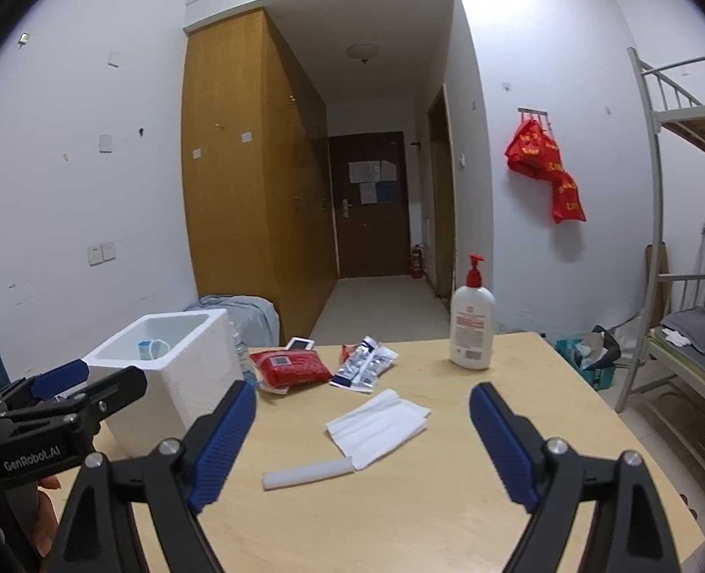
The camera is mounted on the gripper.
From the viewpoint of this photo, the white pump bottle seen at (472, 327) is 0.470 m away.
When the red packet seen at (290, 367) and the white foam stick seen at (308, 474) are compared by camera distance, the farther is the red packet.
The silver-blue pouch seen at (370, 365) lies at roughly 0.511 m from the camera.
